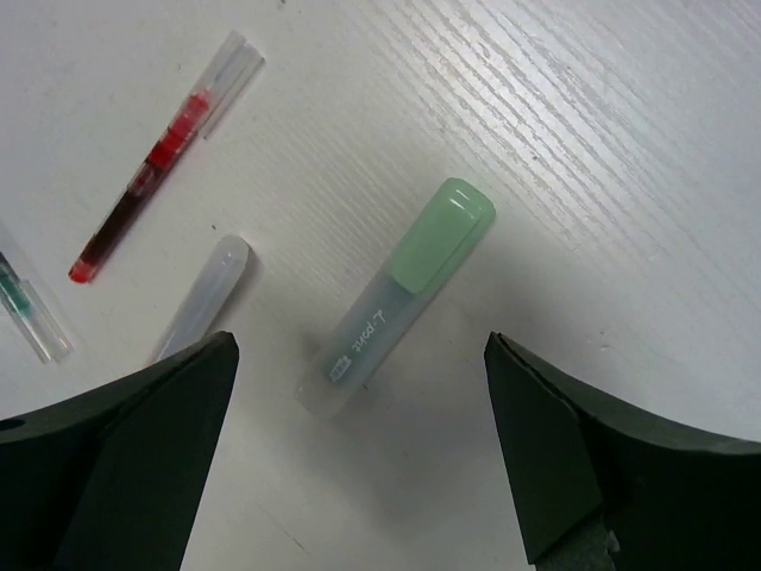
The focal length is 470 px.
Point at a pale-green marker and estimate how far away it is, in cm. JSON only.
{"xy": [398, 292], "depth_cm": 18.5}
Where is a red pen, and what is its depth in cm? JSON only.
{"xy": [155, 161], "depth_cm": 20.3}
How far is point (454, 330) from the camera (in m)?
0.20
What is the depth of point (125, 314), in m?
0.23
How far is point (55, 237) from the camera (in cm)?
23.2
